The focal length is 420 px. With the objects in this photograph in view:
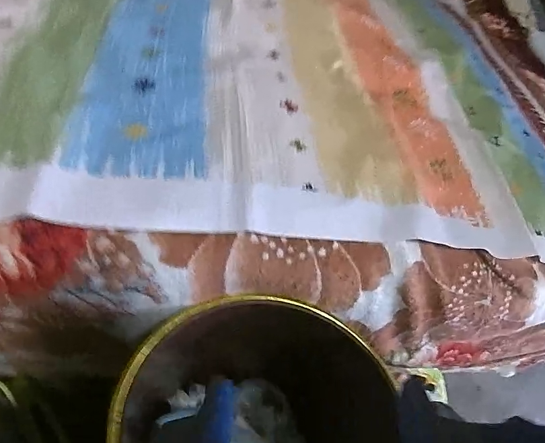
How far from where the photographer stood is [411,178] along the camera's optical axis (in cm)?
39.4

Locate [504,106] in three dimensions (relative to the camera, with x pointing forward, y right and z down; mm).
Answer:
(653, 414, -226)

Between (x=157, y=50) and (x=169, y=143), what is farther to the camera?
(x=157, y=50)

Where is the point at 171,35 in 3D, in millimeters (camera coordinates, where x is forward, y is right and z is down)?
(429, -116, -214)

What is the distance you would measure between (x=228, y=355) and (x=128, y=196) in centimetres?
21.0

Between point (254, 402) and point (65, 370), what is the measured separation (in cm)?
23.5

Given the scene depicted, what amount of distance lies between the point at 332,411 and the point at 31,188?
35.5 centimetres

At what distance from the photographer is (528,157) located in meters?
0.566

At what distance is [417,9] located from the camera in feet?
2.635

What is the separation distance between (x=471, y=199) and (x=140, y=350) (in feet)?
1.251

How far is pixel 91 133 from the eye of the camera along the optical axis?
310 millimetres

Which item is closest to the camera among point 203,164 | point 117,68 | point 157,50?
point 203,164

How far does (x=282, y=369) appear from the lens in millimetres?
434

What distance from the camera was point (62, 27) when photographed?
0.384 m

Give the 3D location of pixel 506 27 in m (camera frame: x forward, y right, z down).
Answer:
(1.029, 0.686, -0.632)

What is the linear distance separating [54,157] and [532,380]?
4.450 ft

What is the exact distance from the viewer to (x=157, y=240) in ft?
0.936

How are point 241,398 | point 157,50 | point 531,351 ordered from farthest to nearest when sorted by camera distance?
point 531,351 → point 241,398 → point 157,50

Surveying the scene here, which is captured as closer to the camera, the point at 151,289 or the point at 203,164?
the point at 151,289

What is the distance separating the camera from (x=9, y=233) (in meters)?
0.249

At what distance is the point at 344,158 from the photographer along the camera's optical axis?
385 mm

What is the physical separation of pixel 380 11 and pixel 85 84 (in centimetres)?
59.4

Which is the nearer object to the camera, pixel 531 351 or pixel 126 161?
pixel 126 161
